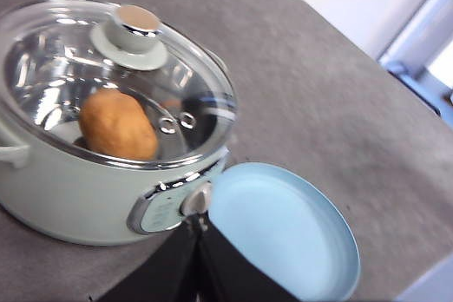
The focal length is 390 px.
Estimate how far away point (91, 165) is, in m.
0.296
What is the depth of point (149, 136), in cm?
38.8
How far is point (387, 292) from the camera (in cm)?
49.2
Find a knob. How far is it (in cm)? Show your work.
Position in the image: (136, 26)
Edge pixels: (110, 16), (160, 66)
Apparent span = sqrt((160 - 110)**2 + (66 - 16)**2) = 71 px
Real span ~ 5.8 cm
Distance = focal length * real span / apparent span = 390 * 5.8 / 71 = 31.9 cm
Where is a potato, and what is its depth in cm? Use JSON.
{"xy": [118, 123], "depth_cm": 37.1}
